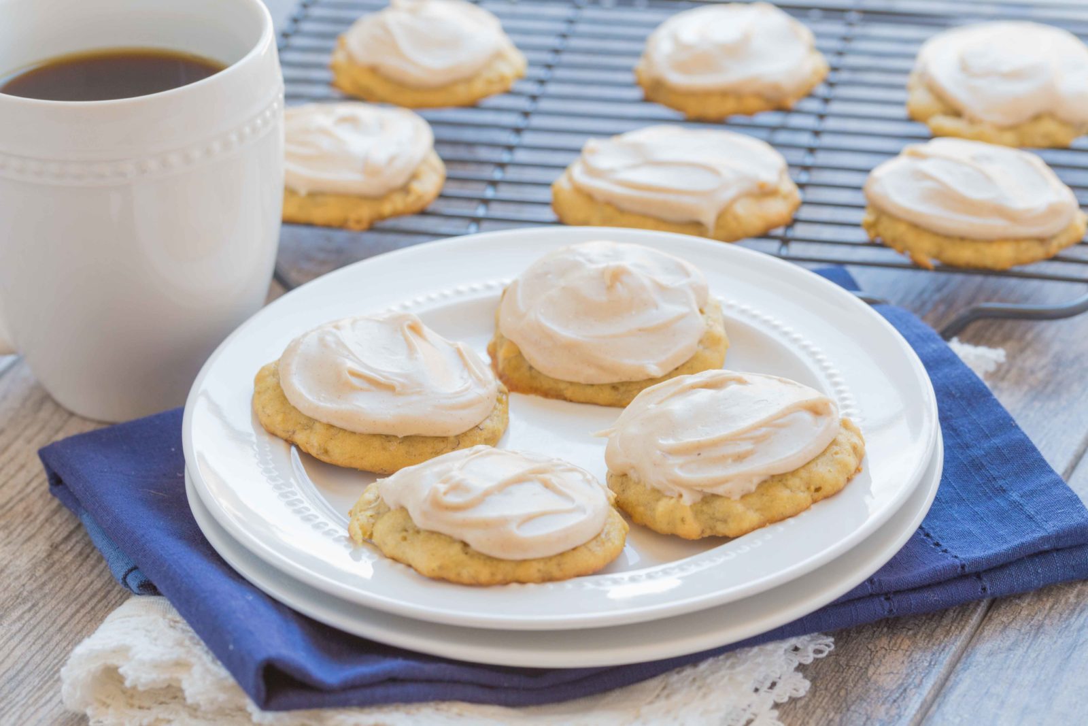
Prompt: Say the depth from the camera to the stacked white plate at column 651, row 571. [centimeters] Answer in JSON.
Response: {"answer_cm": 48.0}

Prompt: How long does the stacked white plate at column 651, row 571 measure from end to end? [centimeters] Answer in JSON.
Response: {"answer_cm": 20.4}

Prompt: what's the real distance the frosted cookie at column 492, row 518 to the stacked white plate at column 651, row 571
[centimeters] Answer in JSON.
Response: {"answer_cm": 4.4}

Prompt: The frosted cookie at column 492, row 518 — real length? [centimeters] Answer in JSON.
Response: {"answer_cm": 7.1}

